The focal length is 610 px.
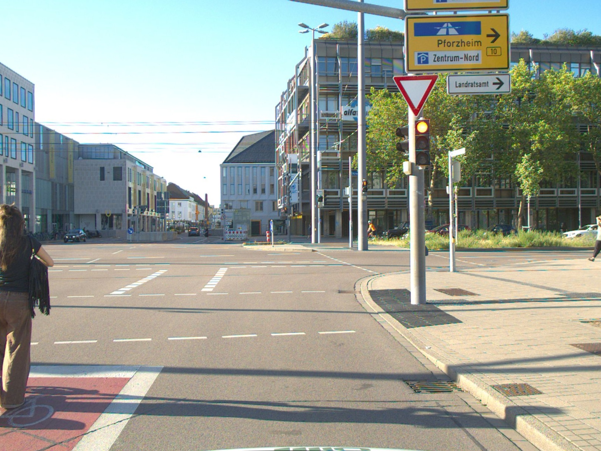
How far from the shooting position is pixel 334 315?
10.0 m

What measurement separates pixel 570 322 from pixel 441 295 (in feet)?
12.8

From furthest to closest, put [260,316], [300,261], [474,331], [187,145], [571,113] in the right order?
[571,113] > [187,145] > [300,261] > [260,316] > [474,331]

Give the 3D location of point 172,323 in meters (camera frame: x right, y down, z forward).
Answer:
(-1.93, 1.40, 9.08)

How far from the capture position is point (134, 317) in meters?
9.64

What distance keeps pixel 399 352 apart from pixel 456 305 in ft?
12.9

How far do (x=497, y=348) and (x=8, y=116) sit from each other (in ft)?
265

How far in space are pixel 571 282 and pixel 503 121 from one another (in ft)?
159

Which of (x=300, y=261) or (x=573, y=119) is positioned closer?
(x=300, y=261)

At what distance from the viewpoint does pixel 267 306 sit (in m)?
11.0

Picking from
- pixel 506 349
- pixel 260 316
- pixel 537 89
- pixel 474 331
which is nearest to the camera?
pixel 506 349

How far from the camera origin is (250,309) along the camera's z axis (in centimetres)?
1051

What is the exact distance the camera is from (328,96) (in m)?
67.2

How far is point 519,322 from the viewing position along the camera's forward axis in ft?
29.0

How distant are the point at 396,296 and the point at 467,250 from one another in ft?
59.1

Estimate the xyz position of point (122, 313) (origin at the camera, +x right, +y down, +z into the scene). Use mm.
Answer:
(-2958, 1392, 10044)

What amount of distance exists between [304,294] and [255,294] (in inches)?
40.8

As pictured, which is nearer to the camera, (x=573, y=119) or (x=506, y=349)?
(x=506, y=349)

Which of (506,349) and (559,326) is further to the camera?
(559,326)

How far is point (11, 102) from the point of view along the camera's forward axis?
7773 cm

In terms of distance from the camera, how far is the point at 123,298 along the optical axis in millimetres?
11921

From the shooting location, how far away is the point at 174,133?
36536mm

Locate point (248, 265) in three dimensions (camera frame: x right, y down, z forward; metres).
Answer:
(-1.80, 1.33, 20.94)
